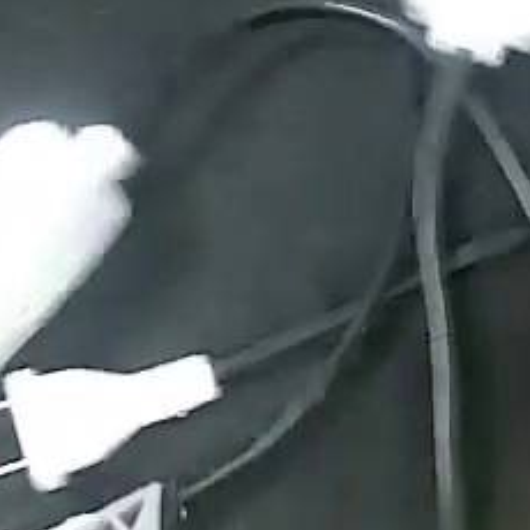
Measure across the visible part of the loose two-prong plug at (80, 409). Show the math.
True size ≈ 1.9 cm
Edge pixels: (77, 369), (85, 466)
Apparent size = √((85 - 77)² + (466 - 369)²) = 97 px
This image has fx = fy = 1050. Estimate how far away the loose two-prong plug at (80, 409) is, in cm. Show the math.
Distance = focal length × true size / apparent size = 1050 × 1.9 / 97 = 20.6 cm
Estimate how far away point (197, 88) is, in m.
0.226
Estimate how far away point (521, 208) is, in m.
0.210
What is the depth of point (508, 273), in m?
0.208
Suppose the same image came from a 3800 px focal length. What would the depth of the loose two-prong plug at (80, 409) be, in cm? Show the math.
Distance = focal length × true size / apparent size = 3800 × 1.9 / 97 = 74.4 cm
